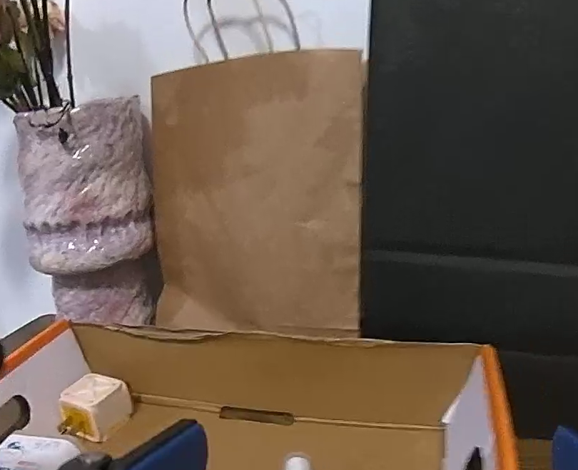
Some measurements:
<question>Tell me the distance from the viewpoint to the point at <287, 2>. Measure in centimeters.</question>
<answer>44.3 cm</answer>
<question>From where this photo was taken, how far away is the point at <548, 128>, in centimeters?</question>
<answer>28.9 cm</answer>
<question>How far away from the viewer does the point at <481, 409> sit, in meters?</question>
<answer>0.275 m</answer>
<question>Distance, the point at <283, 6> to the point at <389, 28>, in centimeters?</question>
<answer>16.4 cm</answer>
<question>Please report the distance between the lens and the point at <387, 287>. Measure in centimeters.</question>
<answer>35.0 cm</answer>
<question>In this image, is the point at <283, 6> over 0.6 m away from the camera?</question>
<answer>no</answer>
